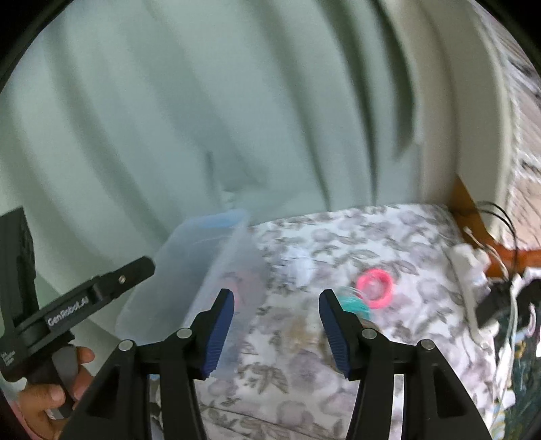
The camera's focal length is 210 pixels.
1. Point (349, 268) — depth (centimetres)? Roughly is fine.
Approximately 38 cm
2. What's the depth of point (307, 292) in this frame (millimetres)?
Approximately 379 mm
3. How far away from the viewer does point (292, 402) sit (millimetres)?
Approximately 235 mm
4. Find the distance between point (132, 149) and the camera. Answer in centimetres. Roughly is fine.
Approximately 38 cm
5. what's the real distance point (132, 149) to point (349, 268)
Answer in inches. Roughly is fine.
Approximately 22 in
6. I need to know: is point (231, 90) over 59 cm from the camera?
No
